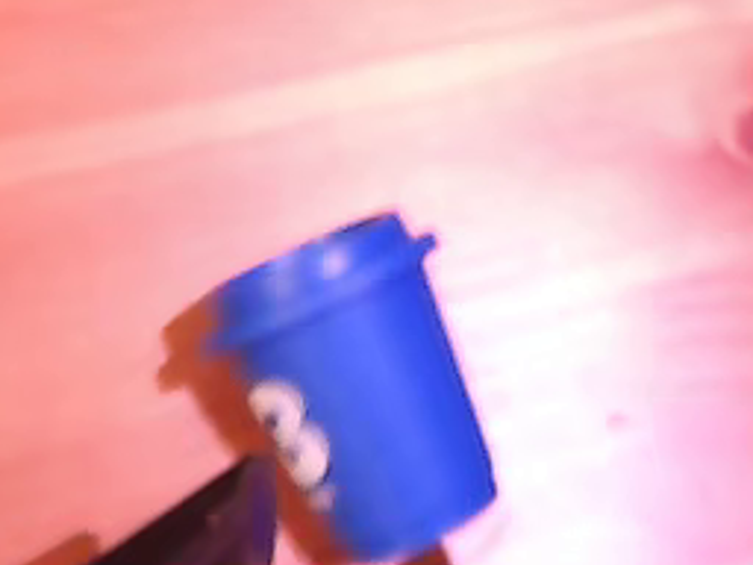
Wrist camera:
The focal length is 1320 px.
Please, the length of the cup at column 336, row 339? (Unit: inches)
Around 1.7 in long.
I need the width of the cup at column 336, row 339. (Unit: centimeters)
The cup at column 336, row 339: about 2.6 cm.
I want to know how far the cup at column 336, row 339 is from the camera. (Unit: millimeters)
Depth: 173 mm.
